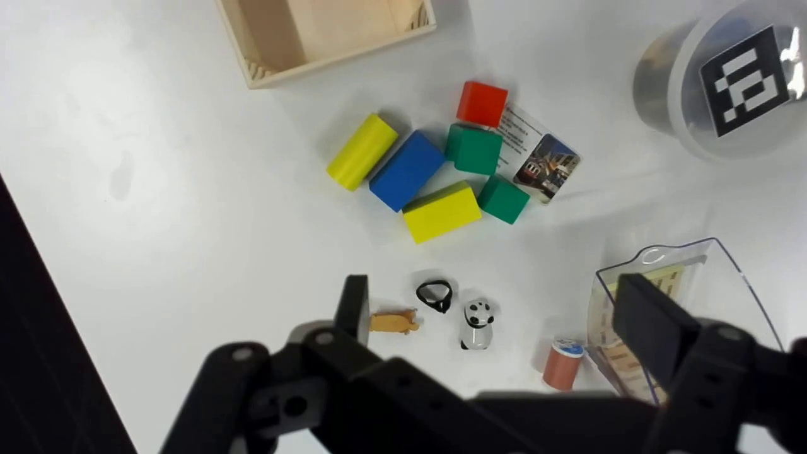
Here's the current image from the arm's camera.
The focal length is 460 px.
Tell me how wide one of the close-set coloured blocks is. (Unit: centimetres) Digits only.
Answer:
3.4
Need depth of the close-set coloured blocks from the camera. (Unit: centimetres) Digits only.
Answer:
35.9
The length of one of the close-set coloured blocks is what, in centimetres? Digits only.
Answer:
6.0
